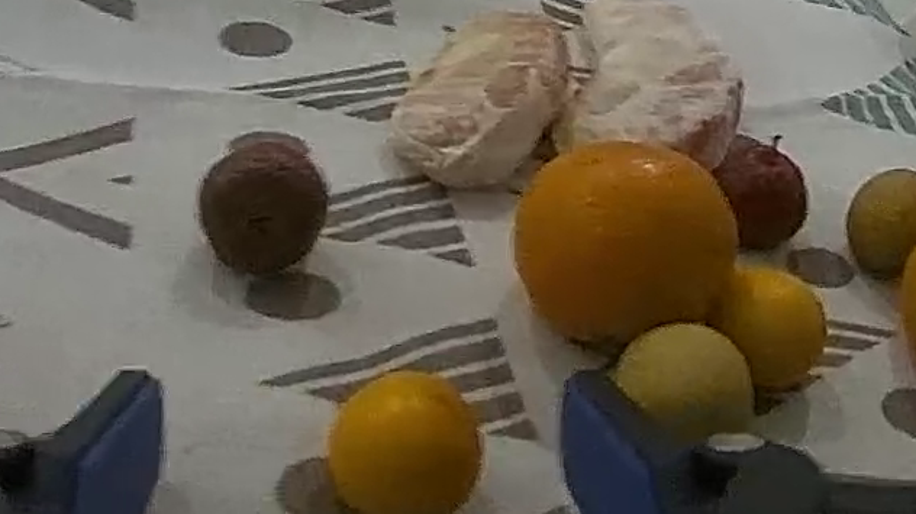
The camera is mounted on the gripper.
If a sheet were pulled sideways across the picture so it covered the small red fruit at (764, 188) before the small orange at (405, 449), which side would it come from, left or right?
1: left 2: right
2
Dragging both straight at the camera, does the small red fruit at (764, 188) reach it before the small orange at (405, 449)?
1: no 2: yes
1
A curtain drawn across the picture starting from the right side would cover which first, the small orange at (405, 449) or the small red fruit at (764, 188)?
1: the small orange 2: the small red fruit
2
Which has less clearance from the photo's top edge, the dark round fruit at (264, 203) or the small orange at (405, 449)?
1: the small orange 2: the dark round fruit
2
Compared with panning right, does panning the camera left carry more or less chance of the dark round fruit at (264, 203) blocking the middle of the view?
1: more 2: less
1
